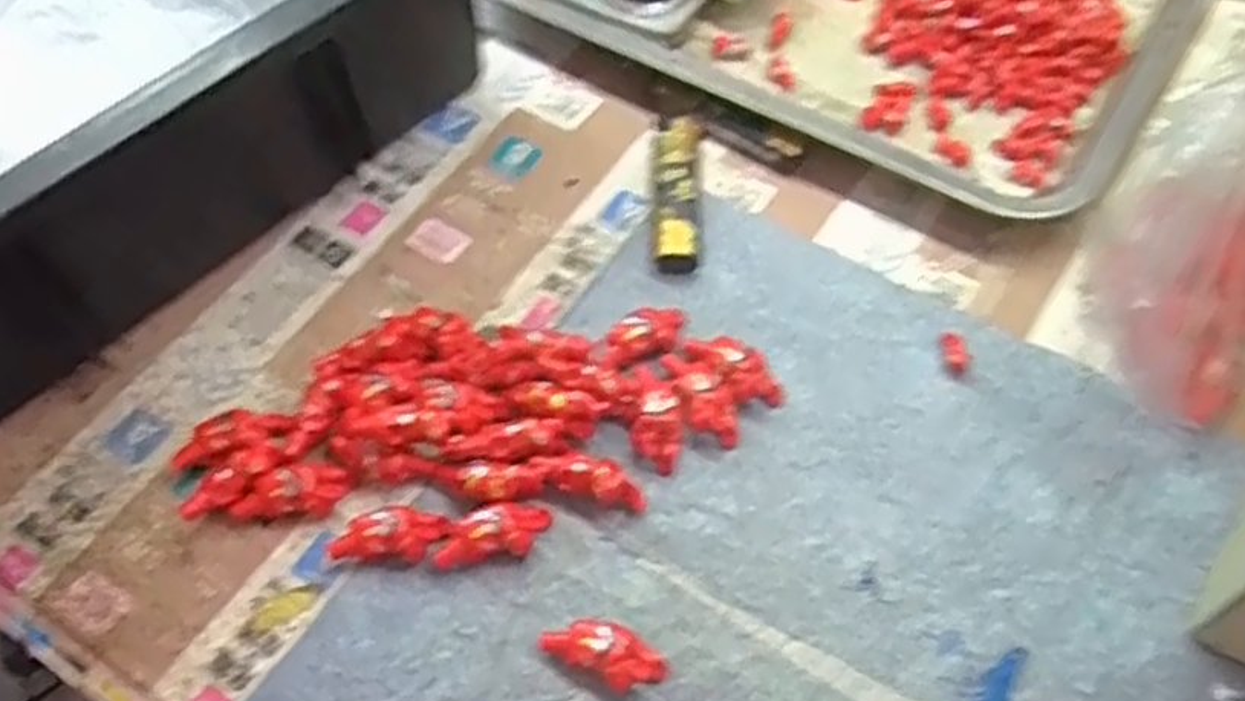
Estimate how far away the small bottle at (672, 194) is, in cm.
42.7
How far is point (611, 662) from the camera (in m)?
0.33
